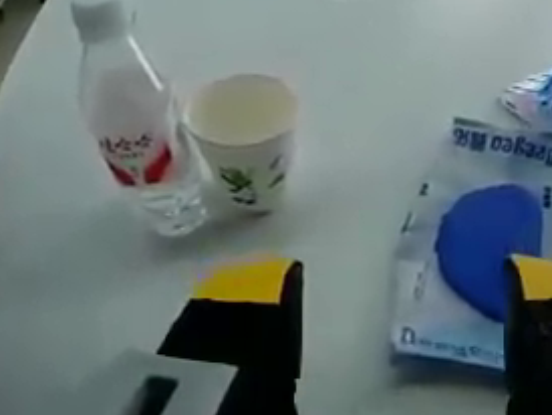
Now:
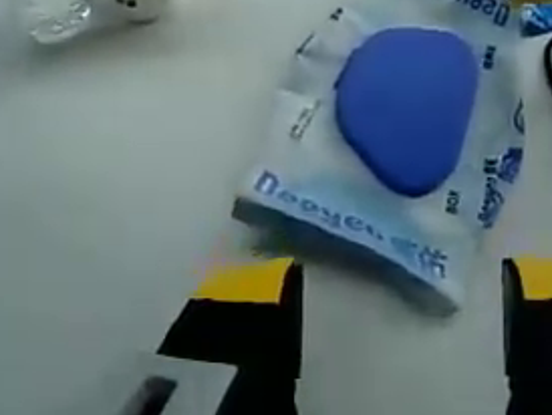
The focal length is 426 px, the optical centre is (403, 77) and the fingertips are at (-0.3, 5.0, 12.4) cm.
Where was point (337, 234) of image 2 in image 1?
[466, 362]
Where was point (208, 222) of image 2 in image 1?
[368, 372]
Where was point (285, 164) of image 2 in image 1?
[416, 318]
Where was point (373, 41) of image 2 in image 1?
[457, 206]
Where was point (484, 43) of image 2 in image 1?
[541, 185]
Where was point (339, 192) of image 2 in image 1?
[461, 330]
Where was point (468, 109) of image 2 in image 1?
[538, 245]
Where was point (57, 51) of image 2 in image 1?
[181, 244]
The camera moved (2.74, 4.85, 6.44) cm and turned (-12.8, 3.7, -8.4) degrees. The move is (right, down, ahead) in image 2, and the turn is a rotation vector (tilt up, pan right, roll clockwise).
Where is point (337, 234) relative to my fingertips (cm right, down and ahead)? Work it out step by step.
Same point in image 1: (466, 362)
Lens distortion: too large to triangulate
Estimated depth: about 15.3 cm
Right of the camera: about -2.5 cm
Down from the camera: about 6.0 cm
From the fingertips = (right, down, depth) - fingertips = (-2.5, 6.0, 15.3) - (-0.3, 5.0, 12.4) = (-2.2, 1.0, 2.9) cm
Between the fingers? no
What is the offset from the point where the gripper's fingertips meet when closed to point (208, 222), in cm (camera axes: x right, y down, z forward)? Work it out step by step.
Same point in image 1: (368, 372)
Lens distortion: noticeable, but triangulation still works here
With the camera's turn undone = (368, 372) rotated by (12.8, -3.7, 8.4) degrees = (314, 242)
Parallax in x = 314 - 208 = 106 px
Pixels from centre = 314 - 403 = -89 px
Depth = (focal length * move right - pixels from centre * move ahead) / parallax = (426 * 2.74 - (-89) * 6.44) / 106 = (1167.24 - (-573.16)) / 106 = 1740.4 / 106 = 16.4 cm
Right of the camera: about -8.5 cm
Down from the camera: about 6.3 cm
From the fingertips = (right, down, depth) - fingertips = (-8.5, 6.3, 16.4) - (-0.3, 5.0, 12.4) = (-8.2, 1.3, 4.0) cm
Between the fingers? no
